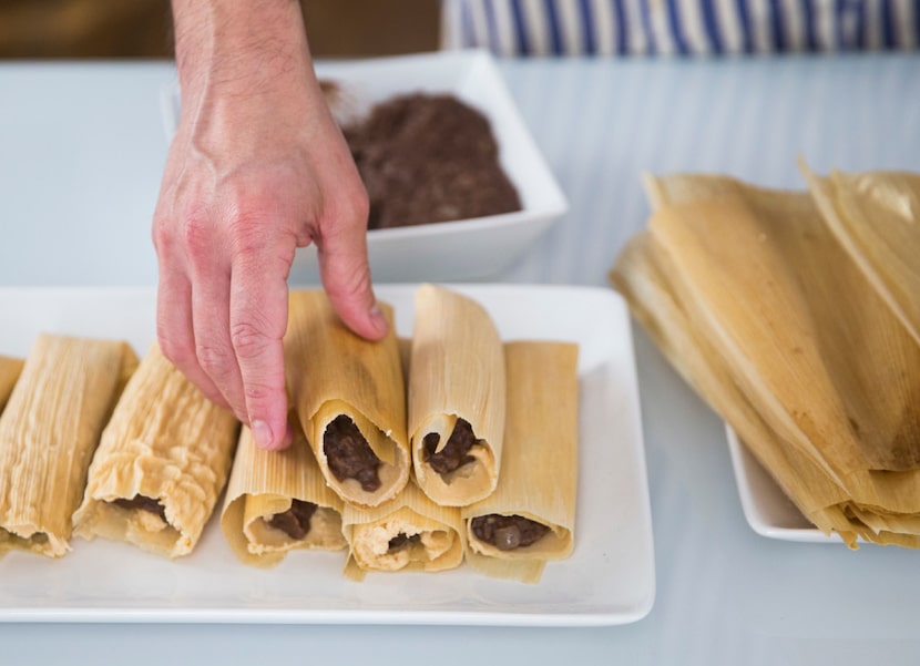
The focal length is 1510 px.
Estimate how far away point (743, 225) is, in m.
0.79
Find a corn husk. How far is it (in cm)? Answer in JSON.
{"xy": [533, 461], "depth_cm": 68.8}
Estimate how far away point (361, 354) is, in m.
0.69
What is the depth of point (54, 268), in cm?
84.6
